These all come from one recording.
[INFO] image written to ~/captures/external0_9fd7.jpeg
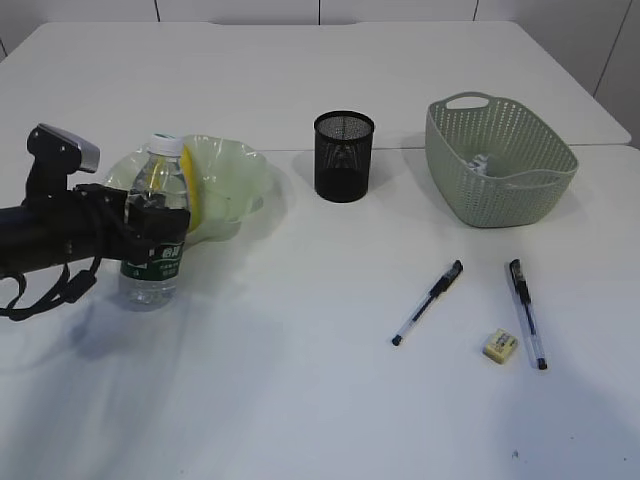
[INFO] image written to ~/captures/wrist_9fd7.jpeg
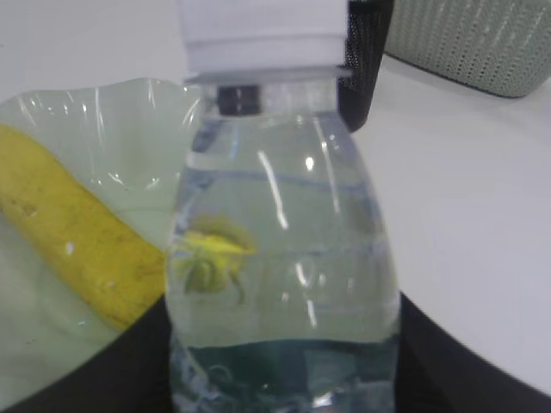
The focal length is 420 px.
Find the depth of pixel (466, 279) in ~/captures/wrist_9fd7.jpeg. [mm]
247
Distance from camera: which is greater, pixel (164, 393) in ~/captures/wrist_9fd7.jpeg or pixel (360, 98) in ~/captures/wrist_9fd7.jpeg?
pixel (360, 98) in ~/captures/wrist_9fd7.jpeg
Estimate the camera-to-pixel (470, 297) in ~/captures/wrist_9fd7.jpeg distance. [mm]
238
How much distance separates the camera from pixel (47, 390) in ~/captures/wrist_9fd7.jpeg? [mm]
67
